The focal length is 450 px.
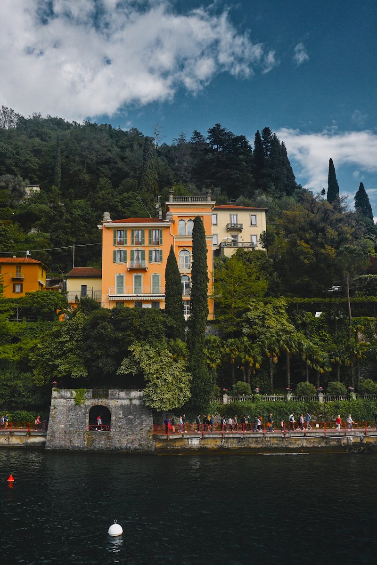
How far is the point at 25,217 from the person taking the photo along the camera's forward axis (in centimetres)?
7212

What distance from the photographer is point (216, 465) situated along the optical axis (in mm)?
27203

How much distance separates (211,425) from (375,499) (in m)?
12.5

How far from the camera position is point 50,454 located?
98.3 feet

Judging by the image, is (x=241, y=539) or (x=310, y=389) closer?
(x=241, y=539)

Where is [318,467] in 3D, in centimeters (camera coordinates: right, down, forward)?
(772, 1100, 2675)

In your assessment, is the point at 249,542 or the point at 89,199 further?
the point at 89,199

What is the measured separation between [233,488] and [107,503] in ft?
20.7

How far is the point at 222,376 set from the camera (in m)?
38.2

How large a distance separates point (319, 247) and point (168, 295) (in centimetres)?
1856

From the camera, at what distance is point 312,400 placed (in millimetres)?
33906

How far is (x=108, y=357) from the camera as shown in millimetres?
33844

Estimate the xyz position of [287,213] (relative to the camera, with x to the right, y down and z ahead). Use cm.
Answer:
(1120, -778, 5100)

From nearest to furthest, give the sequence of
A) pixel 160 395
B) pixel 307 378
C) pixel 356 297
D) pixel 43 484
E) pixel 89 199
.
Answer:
pixel 43 484, pixel 160 395, pixel 307 378, pixel 356 297, pixel 89 199

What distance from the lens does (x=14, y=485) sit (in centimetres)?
2294

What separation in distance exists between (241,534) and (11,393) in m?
22.5

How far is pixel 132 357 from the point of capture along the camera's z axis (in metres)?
33.4

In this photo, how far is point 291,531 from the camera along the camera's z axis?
17844 millimetres

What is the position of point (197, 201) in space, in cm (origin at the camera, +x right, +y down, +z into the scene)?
(92, -856, 4762)

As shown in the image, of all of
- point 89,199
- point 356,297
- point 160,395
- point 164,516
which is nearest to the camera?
point 164,516

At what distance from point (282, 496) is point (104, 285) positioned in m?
29.5

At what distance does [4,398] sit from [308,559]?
25.5 m

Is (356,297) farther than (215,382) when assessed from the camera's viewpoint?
Yes
